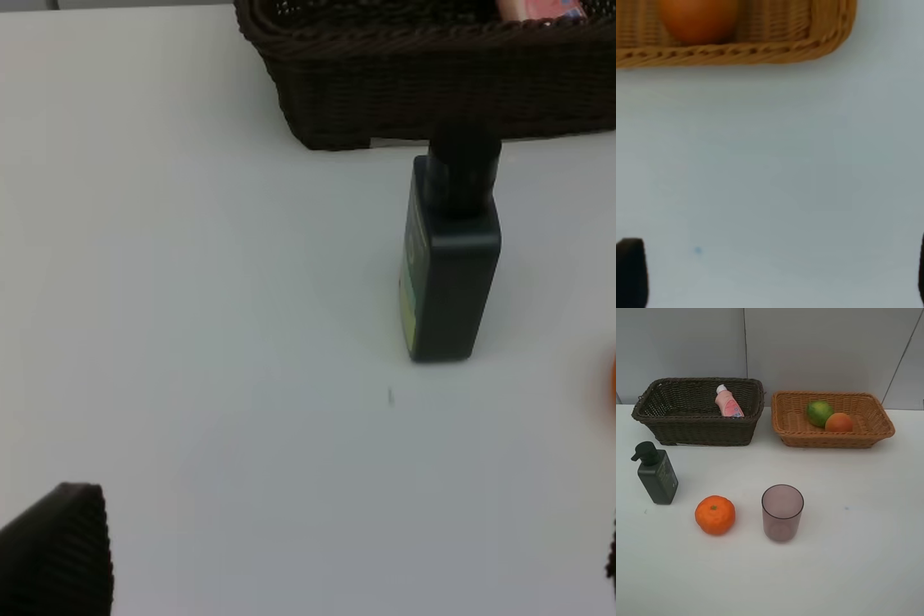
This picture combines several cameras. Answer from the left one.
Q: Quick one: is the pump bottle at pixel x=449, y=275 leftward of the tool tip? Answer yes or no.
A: No.
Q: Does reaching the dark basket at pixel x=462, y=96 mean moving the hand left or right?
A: Right, judging by the image.
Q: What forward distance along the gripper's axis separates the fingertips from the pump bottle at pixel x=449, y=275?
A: Estimated 159mm.
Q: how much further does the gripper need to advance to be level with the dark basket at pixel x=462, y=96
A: 305mm more.
